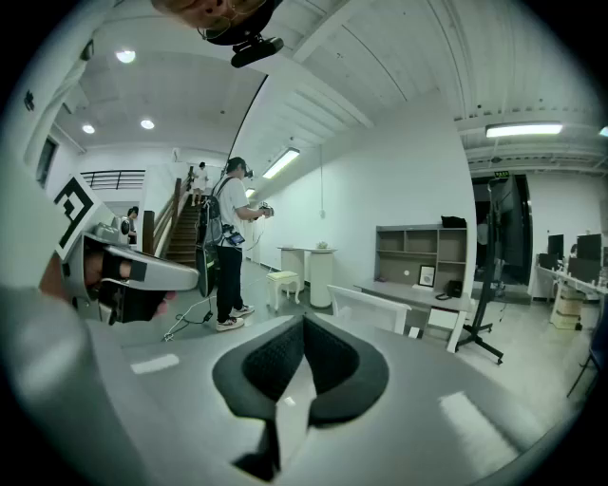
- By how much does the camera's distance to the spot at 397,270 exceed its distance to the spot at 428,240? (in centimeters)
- 25 centimeters.
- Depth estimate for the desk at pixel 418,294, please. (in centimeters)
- 98 centimeters.
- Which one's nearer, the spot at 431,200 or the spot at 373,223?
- The spot at 431,200.
